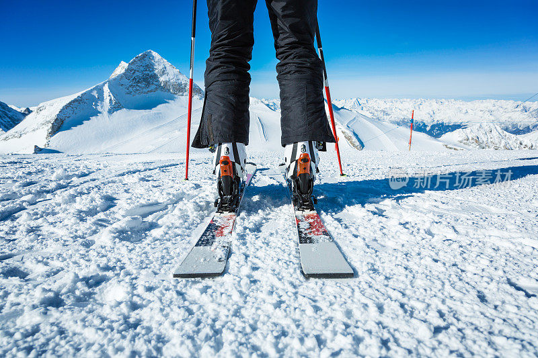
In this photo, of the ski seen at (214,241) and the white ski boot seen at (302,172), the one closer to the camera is the ski.
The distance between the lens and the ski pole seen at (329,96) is 1.71 metres.
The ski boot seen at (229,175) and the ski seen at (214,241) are 0.33 metres apart.
